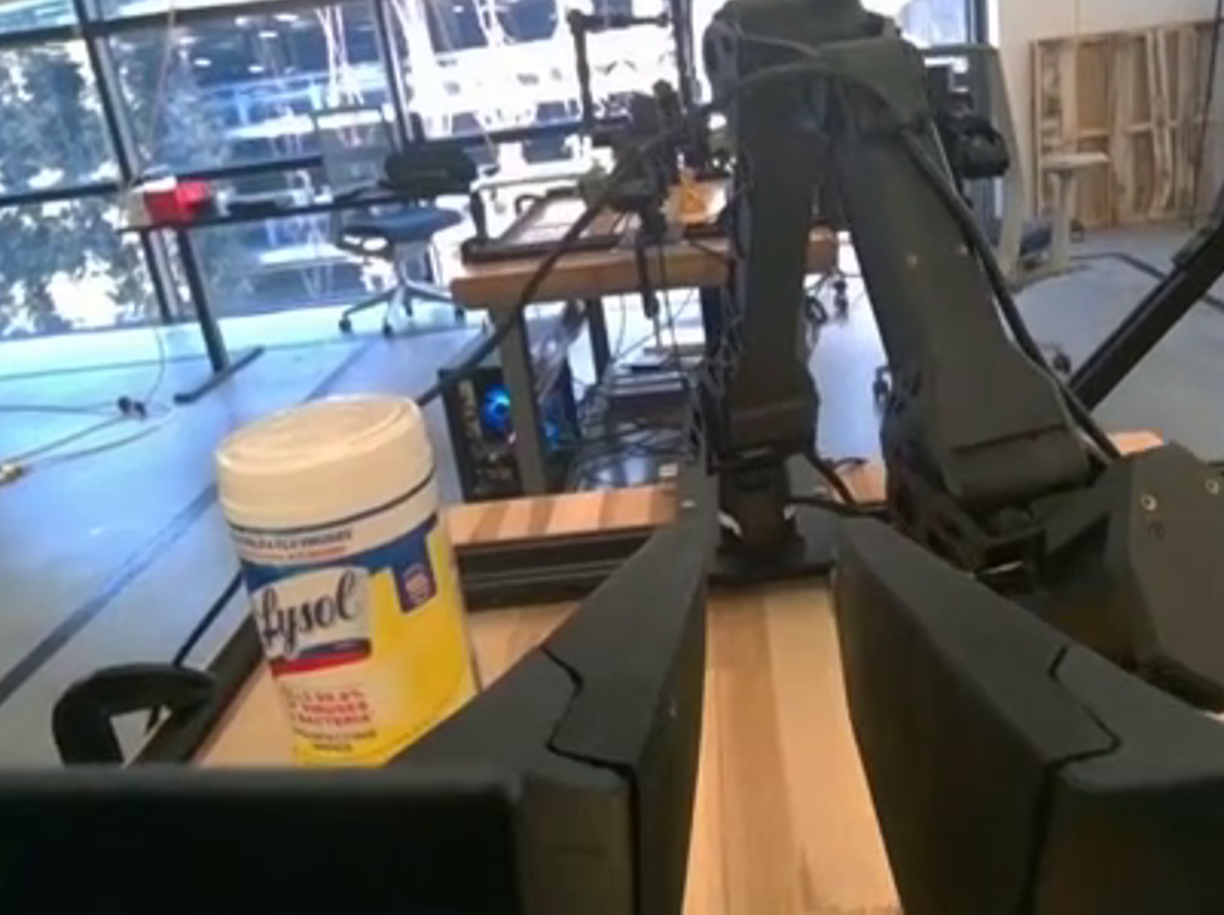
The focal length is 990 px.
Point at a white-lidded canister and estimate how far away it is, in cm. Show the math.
Pixel: (331, 507)
Endpoints: (255, 609), (454, 552)
Apparent size = √((454 - 255)² + (609 - 552)²) = 207 px
Actual size ≈ 10.1 cm
Distance = focal length × actual size / apparent size = 990 × 10.1 / 207 = 48.3 cm
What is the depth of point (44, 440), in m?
4.000
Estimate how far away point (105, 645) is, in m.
2.502
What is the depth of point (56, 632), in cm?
258.0
